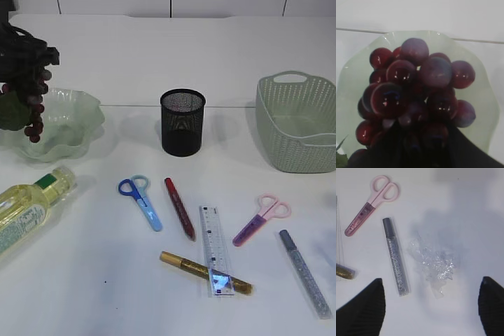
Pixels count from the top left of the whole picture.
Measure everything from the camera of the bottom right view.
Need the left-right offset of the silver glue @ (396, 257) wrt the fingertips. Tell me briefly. Best guess: 5.3 centimeters left.
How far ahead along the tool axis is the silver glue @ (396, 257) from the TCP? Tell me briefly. Approximately 17.5 centimeters.
